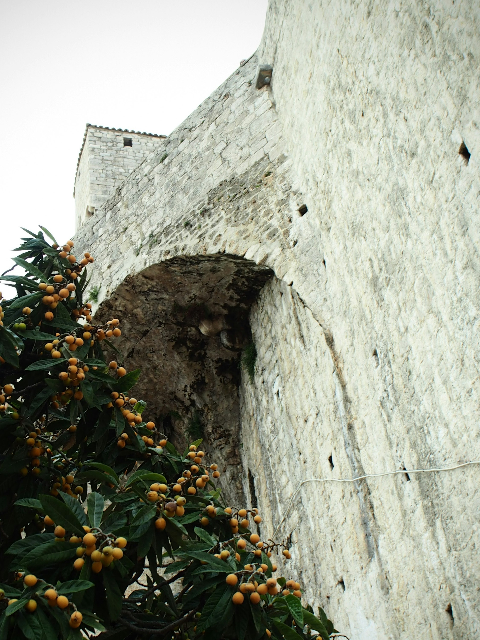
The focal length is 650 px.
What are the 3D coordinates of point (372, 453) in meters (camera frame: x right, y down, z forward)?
(0.87, 0.88, 4.31)

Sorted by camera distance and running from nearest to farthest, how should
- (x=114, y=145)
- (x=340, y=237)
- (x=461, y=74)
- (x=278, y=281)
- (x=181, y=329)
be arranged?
(x=461, y=74)
(x=340, y=237)
(x=278, y=281)
(x=181, y=329)
(x=114, y=145)

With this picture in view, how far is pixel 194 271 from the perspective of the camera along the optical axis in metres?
6.69

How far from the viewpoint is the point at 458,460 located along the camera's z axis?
11.0 feet

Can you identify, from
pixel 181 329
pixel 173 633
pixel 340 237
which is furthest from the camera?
pixel 181 329

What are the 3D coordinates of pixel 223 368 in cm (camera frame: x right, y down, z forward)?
(-19, 54, 727)

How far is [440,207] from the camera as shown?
3539mm

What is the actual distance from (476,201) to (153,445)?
1.93m

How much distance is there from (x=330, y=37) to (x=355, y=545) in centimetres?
369

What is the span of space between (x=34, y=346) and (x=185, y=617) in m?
1.14

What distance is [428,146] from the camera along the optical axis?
11.9ft

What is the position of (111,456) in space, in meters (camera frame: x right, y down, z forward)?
(-0.50, 0.53, 2.49)

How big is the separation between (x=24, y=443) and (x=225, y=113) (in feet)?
17.3

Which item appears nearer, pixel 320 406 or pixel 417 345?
pixel 417 345

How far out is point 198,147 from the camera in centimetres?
697

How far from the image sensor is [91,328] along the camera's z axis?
2.51 metres

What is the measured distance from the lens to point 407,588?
383 centimetres

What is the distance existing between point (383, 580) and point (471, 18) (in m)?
3.22

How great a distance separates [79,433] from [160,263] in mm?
4409

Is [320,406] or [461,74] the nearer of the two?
[461,74]

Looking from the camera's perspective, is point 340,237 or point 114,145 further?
point 114,145

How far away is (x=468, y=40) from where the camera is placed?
10.6 ft

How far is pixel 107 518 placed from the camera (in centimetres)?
206
